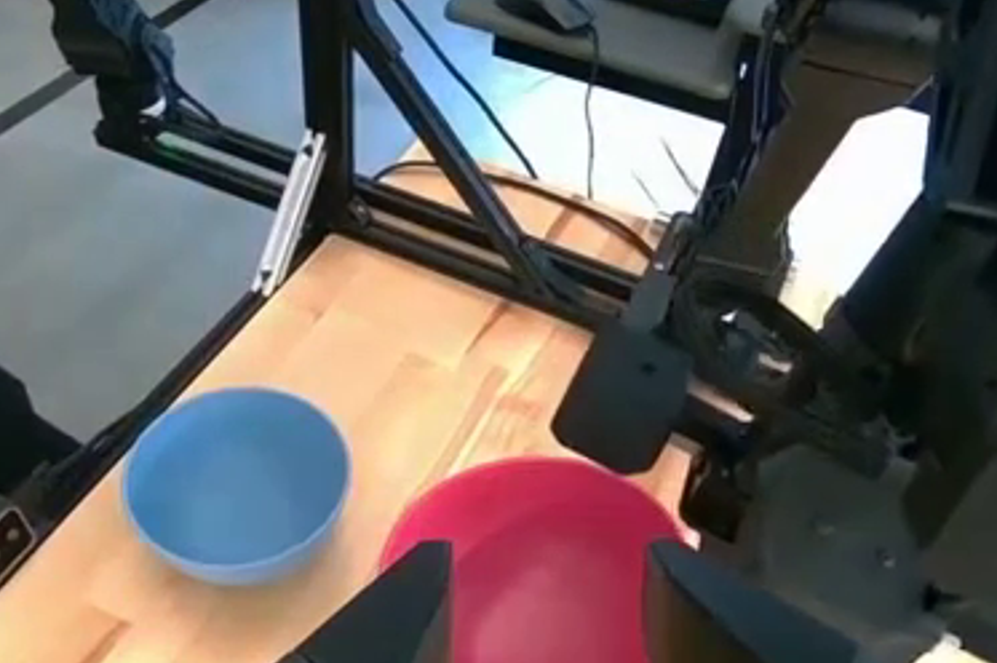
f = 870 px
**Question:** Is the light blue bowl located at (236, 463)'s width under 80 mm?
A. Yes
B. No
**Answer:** B.

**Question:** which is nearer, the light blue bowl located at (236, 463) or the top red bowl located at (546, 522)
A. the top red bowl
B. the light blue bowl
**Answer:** A.

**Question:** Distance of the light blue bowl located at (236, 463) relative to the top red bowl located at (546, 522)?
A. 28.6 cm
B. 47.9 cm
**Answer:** A.

